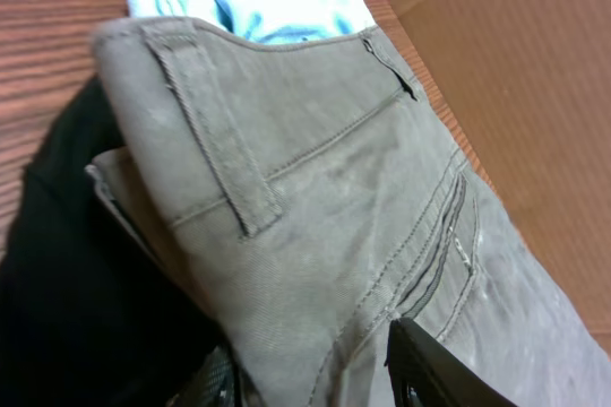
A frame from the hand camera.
Q: quick one: in the image, would the light blue garment at 270,22 go down or up to get to the black garment at 87,335?
A: Down.
Q: Imagine someone sliding the light blue garment at 270,22 over to the black garment at 87,335. Right or left, in the image?
A: Left.
Q: Depth relative to the camera, the light blue garment at 270,22 vs the black garment at 87,335: closer or farther?
A: Farther.
